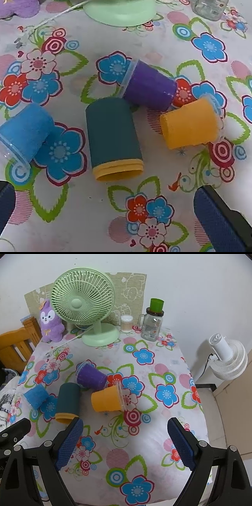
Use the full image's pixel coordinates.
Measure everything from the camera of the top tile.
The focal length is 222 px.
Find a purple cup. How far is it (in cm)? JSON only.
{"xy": [148, 87], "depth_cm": 31.2}
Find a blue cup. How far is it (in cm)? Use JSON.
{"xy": [23, 134], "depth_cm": 27.8}
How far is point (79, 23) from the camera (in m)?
0.45
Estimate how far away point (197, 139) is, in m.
0.29
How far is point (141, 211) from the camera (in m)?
0.29
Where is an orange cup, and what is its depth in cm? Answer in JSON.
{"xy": [190, 128], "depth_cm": 28.7}
